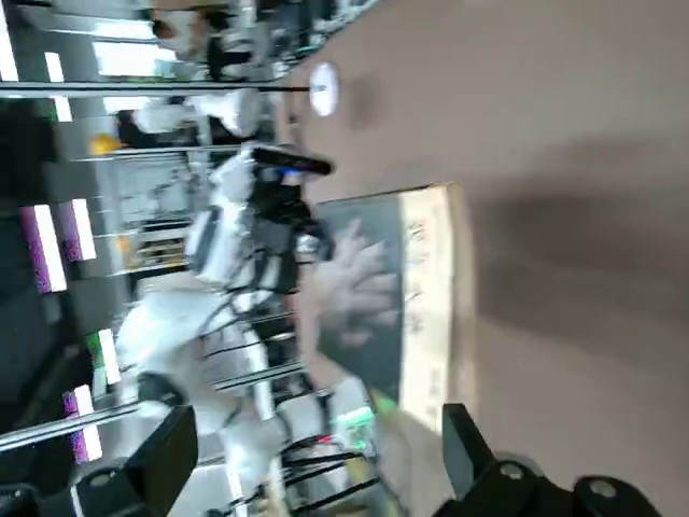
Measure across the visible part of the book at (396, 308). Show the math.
True size: about 16.1 cm
Edge pixels: (395, 192), (397, 409)
Size in the image = sqrt((397 - 395)^2 + (409 - 192)^2) = 217 px
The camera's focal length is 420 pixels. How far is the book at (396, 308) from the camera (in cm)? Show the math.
Distance = focal length * true size / size in the image = 420 * 16.1 / 217 = 31.2 cm
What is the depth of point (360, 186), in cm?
102.0
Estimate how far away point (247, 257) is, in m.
0.58
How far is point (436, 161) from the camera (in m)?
0.73
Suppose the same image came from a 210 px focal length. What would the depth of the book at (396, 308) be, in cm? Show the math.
Distance = focal length * true size / size in the image = 210 * 16.1 / 217 = 15.6 cm
